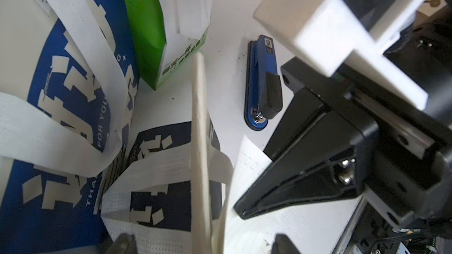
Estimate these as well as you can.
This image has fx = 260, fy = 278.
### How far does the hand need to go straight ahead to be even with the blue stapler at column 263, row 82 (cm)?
31.2

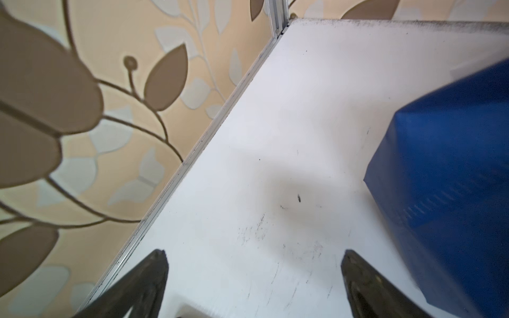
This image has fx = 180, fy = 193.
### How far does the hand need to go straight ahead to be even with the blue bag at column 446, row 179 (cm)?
1.9

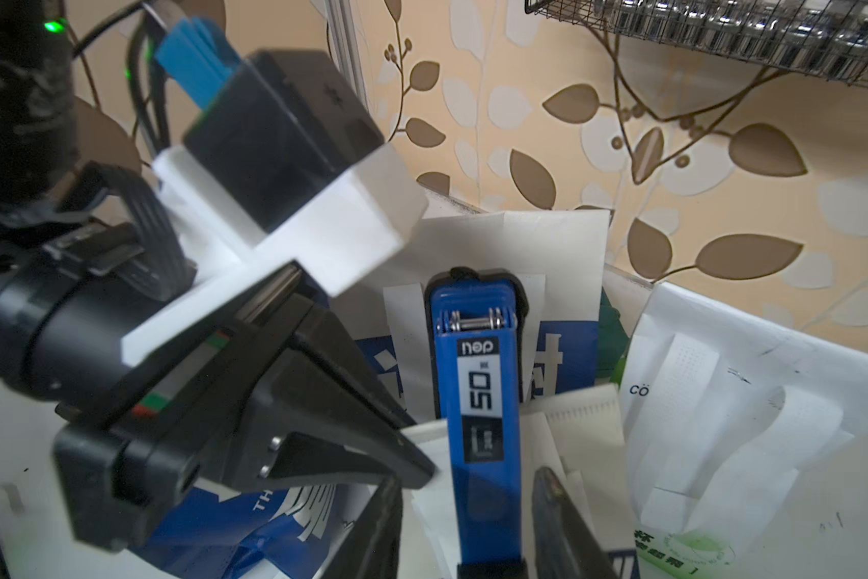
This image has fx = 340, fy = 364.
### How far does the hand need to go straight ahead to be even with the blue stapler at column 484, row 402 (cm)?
1.6

